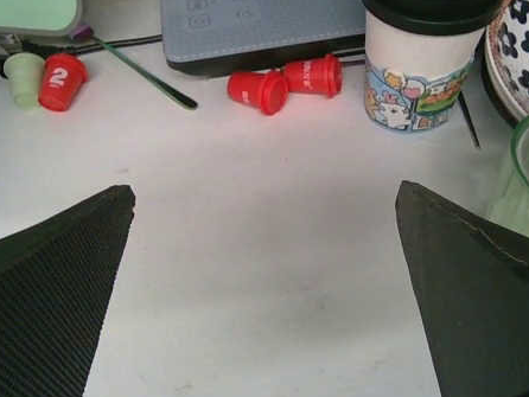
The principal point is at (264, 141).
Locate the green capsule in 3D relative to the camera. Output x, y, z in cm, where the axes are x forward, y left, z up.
(39.6, 20.6, 5.5)

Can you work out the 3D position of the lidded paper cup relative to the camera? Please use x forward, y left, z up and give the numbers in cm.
(28.9, -10.3, 6.0)

